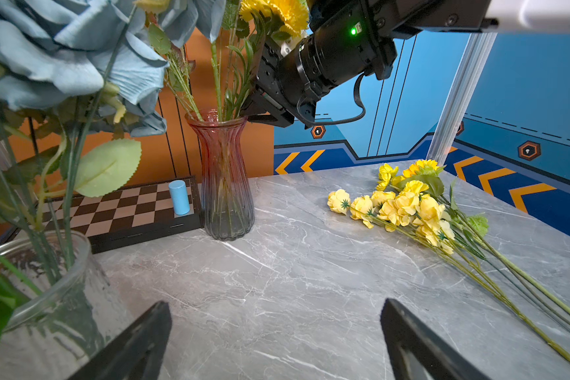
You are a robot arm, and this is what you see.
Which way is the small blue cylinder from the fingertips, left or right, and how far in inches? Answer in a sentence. The side offset from the fingertips to the small blue cylinder works out to 7.2 inches to the left.
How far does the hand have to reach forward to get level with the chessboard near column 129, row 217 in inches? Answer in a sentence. The forward distance from the fingertips along the approach axis to the chessboard is 11.4 inches.
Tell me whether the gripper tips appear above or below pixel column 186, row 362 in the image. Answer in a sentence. In the image, the gripper tips are above pixel column 186, row 362.
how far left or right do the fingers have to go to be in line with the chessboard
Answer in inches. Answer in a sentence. The left/right displacement of the chessboard relative to the tool tip is 11.1 inches to the left.
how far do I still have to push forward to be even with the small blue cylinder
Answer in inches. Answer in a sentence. Moving straight along its axis, the tool tip reaches the level of the small blue cylinder after 11.9 inches.
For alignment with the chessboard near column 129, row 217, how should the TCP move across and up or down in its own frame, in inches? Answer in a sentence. To line the gripper up with the chessboard near column 129, row 217 in its own frame, it should move 11.1 inches to the left and 5.9 inches down.
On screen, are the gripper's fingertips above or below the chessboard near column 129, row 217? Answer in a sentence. The gripper's fingertips appear below the chessboard near column 129, row 217 in the picture.
